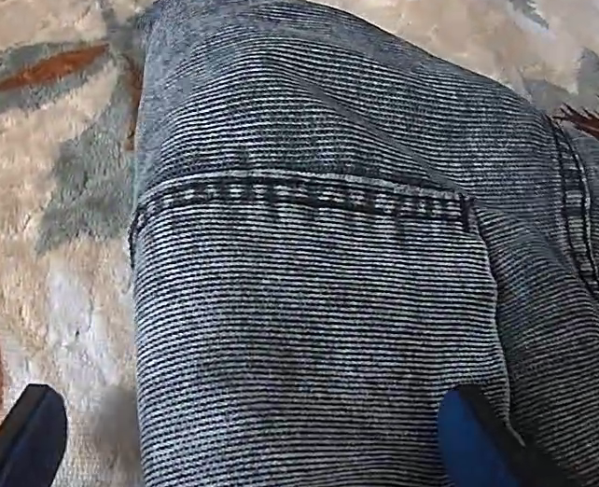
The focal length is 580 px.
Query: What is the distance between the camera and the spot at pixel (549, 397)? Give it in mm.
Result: around 115 millimeters
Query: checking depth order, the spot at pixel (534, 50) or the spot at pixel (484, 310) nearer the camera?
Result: the spot at pixel (484, 310)
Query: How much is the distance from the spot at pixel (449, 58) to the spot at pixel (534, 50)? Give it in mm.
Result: around 77 millimeters
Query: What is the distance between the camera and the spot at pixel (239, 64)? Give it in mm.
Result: around 136 millimeters
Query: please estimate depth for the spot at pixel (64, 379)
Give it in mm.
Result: around 131 millimeters
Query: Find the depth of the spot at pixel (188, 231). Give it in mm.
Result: around 113 millimeters
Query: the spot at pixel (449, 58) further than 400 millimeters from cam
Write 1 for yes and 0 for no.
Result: 0
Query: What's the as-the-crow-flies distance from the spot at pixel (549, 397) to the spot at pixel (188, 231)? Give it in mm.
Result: around 86 millimeters
